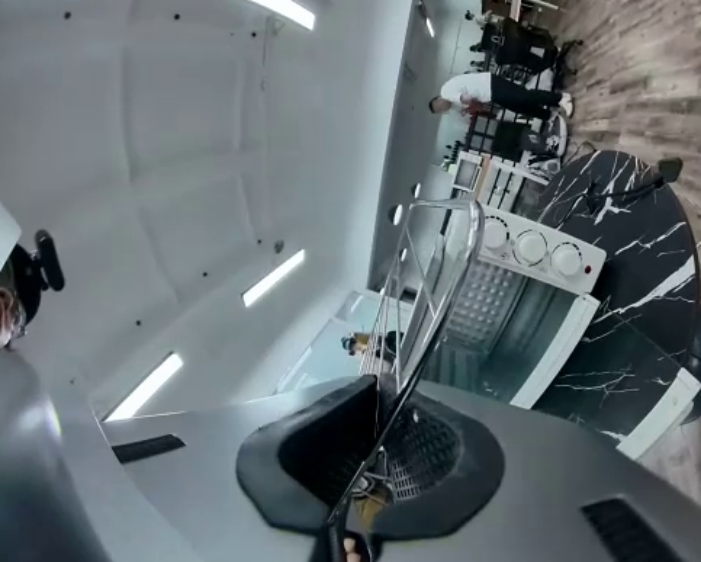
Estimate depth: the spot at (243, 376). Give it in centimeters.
approx. 317.6 centimeters

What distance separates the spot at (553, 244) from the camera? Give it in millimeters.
approx. 229 millimeters

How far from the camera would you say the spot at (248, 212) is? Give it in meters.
approx. 3.091 meters

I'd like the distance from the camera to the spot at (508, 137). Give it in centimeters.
approx. 210.6 centimeters

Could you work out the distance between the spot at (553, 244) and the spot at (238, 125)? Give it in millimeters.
approx. 3387 millimeters

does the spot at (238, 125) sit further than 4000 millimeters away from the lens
no

